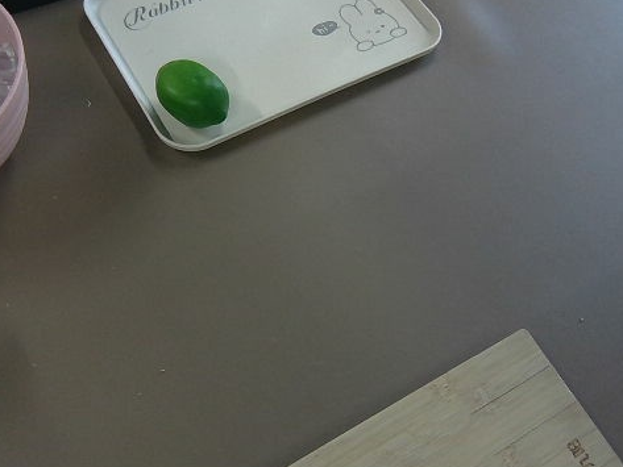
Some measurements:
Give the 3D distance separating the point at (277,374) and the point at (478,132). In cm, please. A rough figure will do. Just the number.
30

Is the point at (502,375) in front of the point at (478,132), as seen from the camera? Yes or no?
yes

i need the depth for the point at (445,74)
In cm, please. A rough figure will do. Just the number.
61

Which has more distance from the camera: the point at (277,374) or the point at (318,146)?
point at (318,146)

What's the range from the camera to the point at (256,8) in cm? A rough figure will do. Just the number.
62

